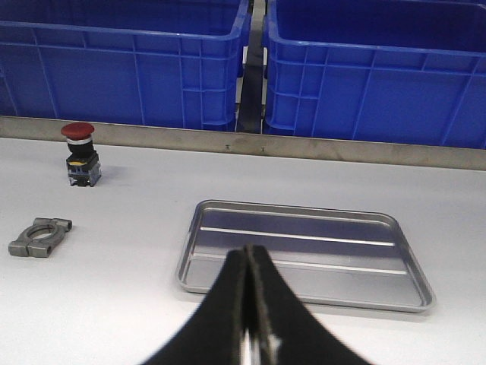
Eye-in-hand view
[request] how wide would u say the clamp at column 39, row 236 is
[millimetres] Answer in JSON.
[reply] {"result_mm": 52}
